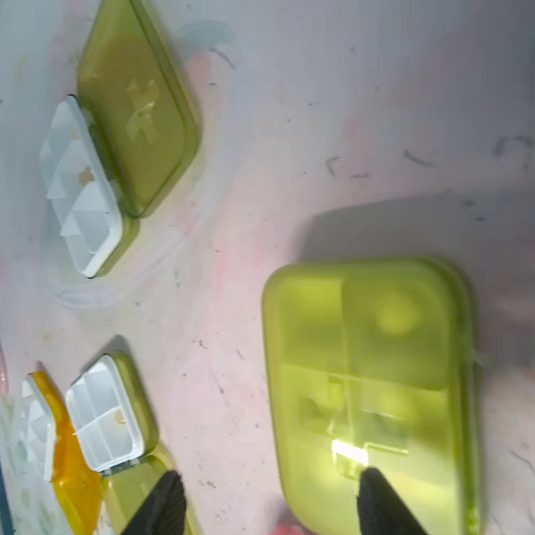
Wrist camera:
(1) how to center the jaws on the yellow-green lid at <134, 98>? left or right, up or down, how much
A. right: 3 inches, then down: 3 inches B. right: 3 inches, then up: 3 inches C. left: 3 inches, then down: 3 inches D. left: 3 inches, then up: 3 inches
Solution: D.
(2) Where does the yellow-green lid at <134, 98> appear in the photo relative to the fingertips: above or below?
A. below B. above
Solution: B.
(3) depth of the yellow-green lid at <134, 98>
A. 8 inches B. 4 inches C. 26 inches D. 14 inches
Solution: A.
